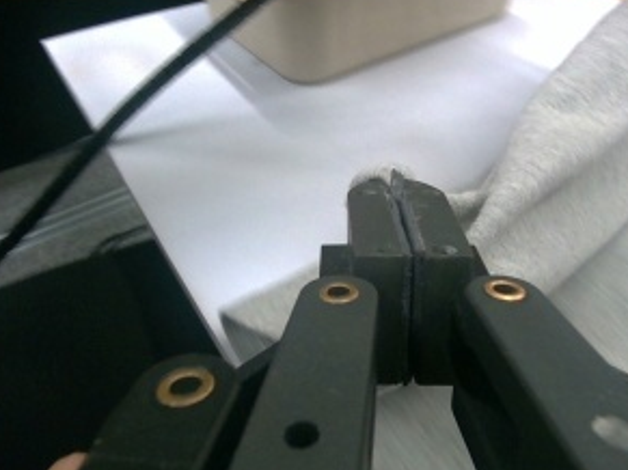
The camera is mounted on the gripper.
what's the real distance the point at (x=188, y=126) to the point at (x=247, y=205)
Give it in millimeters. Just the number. 97
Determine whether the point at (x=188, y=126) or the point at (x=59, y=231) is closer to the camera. point at (x=188, y=126)
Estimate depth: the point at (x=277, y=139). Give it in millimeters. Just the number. 312
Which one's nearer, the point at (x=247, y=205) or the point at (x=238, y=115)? point at (x=247, y=205)
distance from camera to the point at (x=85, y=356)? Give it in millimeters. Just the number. 321
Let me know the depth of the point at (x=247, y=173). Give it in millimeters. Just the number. 290
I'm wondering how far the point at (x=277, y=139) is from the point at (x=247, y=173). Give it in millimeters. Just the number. 38
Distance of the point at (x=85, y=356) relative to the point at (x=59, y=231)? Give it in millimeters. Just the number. 983
